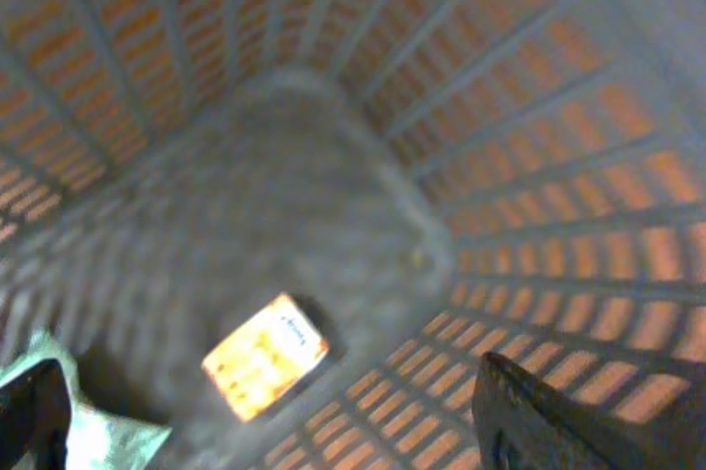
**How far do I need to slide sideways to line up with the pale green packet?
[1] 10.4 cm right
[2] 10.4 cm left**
2

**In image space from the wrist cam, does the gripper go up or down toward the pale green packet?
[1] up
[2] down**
2

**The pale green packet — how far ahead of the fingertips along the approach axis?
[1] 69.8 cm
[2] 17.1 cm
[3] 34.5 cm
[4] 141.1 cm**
2

